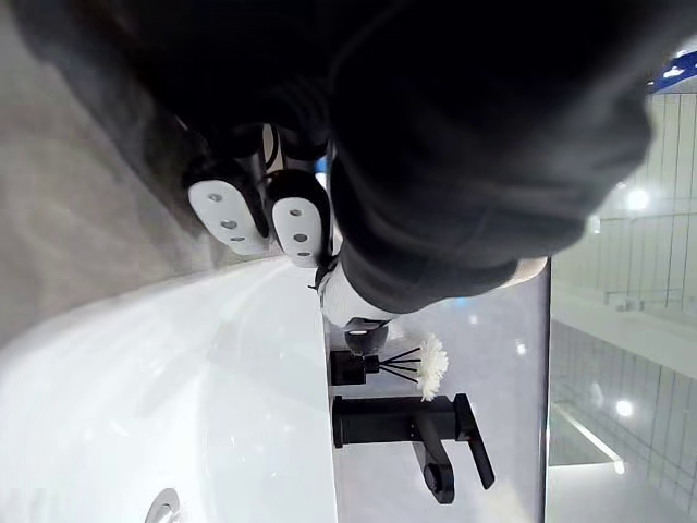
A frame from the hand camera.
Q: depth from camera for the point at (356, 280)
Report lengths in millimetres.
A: 93 millimetres
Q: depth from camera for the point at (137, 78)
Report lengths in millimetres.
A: 84 millimetres
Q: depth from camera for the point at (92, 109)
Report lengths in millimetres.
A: 81 millimetres
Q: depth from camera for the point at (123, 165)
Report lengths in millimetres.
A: 90 millimetres
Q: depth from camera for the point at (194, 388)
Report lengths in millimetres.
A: 250 millimetres
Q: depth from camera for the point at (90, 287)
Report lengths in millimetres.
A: 98 millimetres
